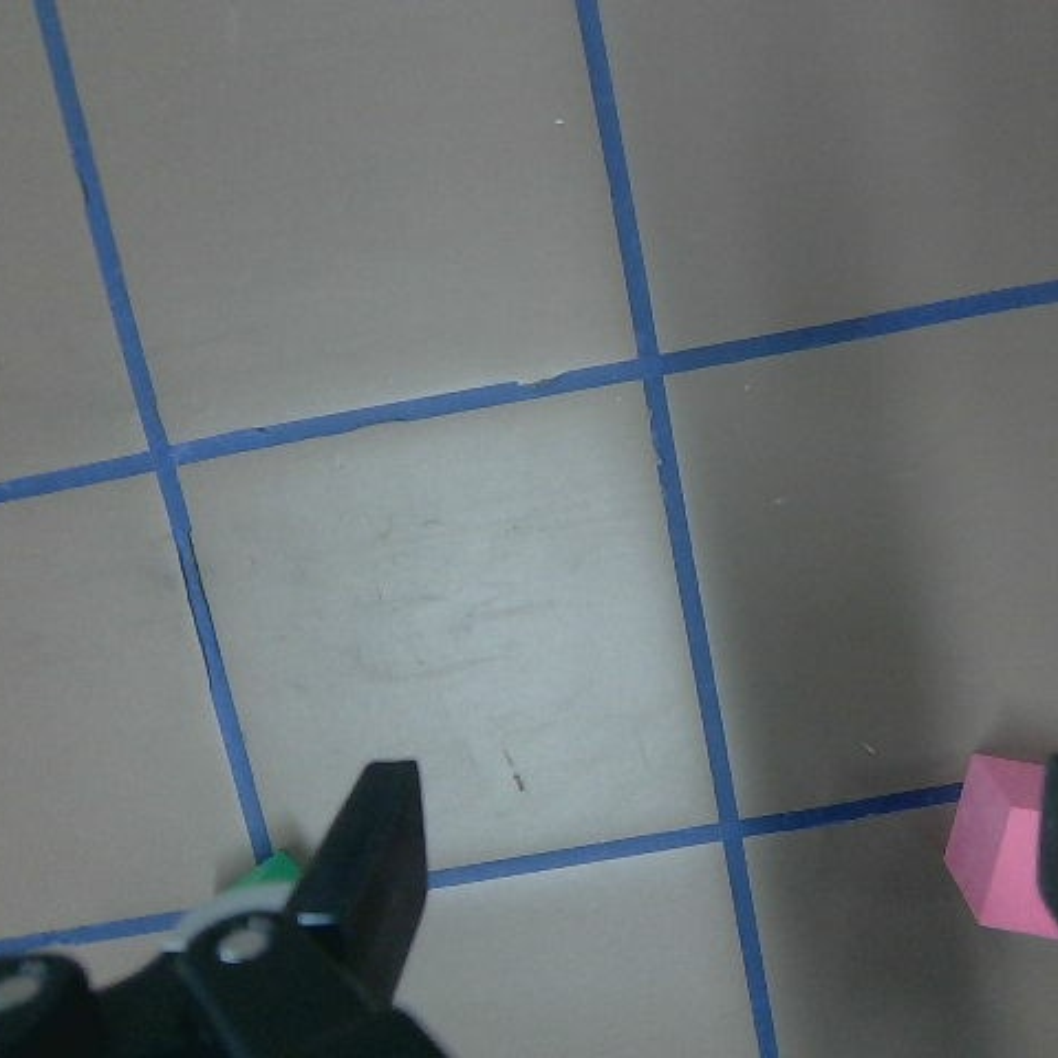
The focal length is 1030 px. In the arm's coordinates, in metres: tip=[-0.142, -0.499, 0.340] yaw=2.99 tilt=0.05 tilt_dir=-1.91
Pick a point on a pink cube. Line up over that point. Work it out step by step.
Pink cube: at (995, 847)
Where the gripper would land: (691, 497)
Error right in the image ≈ 0.134 m
Error up in the image ≈ -0.153 m
Image right, in the arm's axes = (cos(yaw), sin(yaw)) = (cos(2.99), sin(2.99)) = (-0.989, 0.151)
Image up, in the arm's axes = (-sin(yaw), cos(yaw)) = (-0.151, -0.989)
Move = error right * image right + error up * image up = 0.134 * (-0.989, 0.151) + (-0.153) * (-0.151, -0.989) = (-0.109, 0.172) m
New position = tip + move = (-0.142, -0.499) + (-0.109, 0.172) = (-0.251, -0.327) m
Length of the move = sqrt((-0.109)^2 + 0.172^2) = 0.204 m
Lined up before the move (within 0.02 m)? 0.204 >= 0.02, so no
